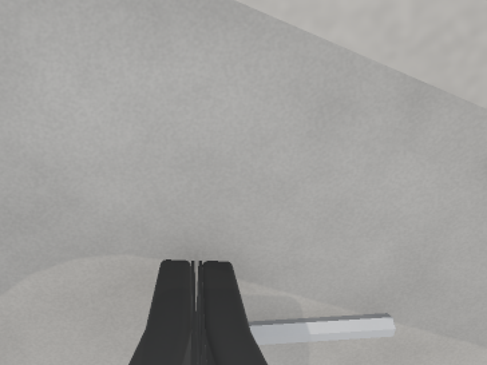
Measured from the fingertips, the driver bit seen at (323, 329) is 3.4 cm away.
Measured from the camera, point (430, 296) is 13.0 cm away.
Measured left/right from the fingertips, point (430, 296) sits 5.9 cm to the right.
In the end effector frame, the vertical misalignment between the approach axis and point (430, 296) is 0.6 cm down.
